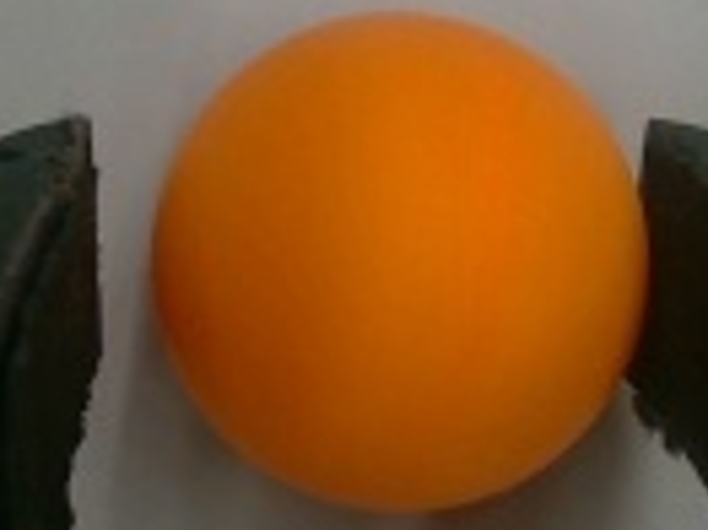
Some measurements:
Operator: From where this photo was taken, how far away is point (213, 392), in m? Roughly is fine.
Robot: 0.08m
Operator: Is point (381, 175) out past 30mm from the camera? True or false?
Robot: true
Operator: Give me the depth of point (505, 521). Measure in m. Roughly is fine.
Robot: 0.13m
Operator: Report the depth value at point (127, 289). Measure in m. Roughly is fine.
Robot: 0.13m
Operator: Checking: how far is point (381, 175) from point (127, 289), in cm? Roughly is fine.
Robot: 5cm
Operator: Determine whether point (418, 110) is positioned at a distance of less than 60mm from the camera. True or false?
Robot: false
